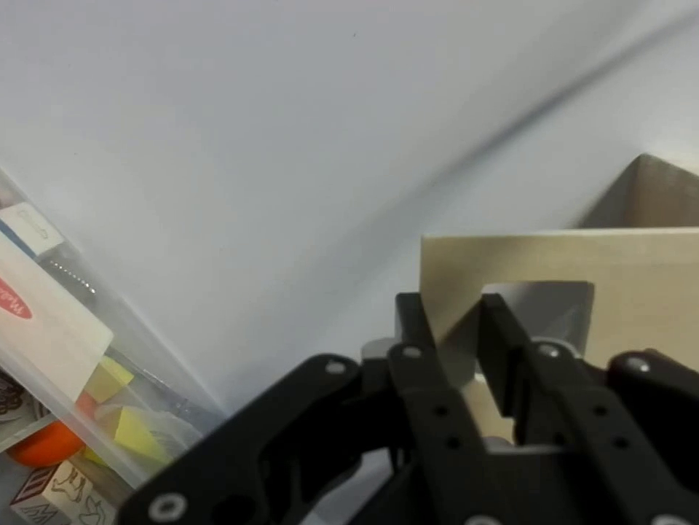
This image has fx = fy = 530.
flat wooden panel (x, y): (696,298)
depth reading for the surface at (376,95): 277 millimeters
the surface at (619,345) depth (from camera): 164 millimeters
